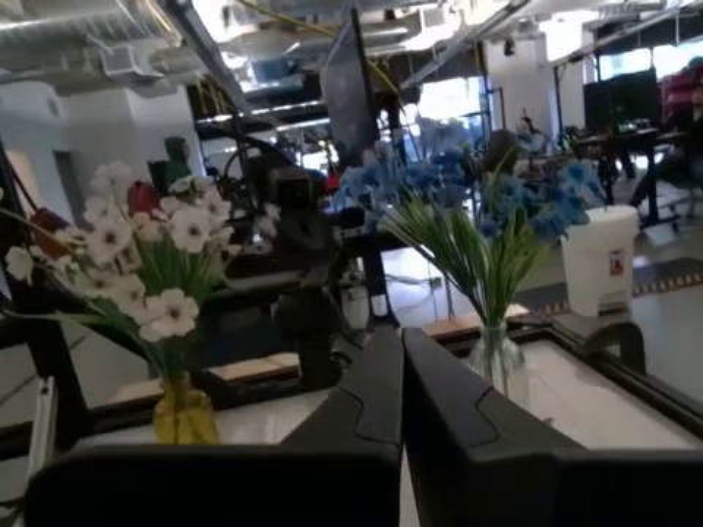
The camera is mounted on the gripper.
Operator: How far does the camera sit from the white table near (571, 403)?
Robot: 56.8 centimeters
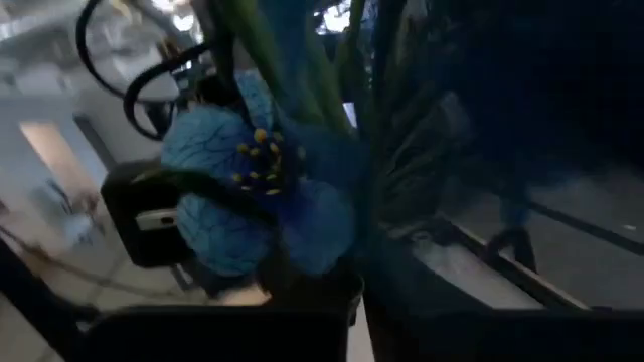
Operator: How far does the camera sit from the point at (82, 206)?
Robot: 489.9 centimeters
